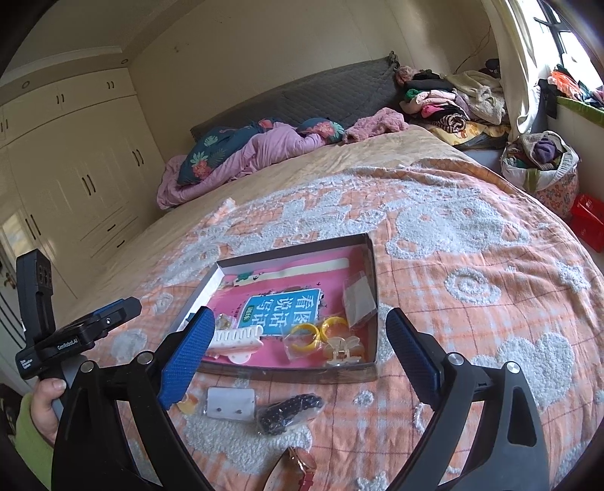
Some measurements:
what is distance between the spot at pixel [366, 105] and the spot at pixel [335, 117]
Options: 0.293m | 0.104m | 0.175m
0.293m
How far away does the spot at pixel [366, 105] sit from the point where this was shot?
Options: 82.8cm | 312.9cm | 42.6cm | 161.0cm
161.0cm
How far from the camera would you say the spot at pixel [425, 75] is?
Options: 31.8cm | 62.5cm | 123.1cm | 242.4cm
123.1cm
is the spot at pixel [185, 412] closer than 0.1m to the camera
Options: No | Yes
No
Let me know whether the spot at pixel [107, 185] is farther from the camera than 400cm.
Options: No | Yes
No
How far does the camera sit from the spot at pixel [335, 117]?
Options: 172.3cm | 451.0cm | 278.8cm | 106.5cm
172.3cm
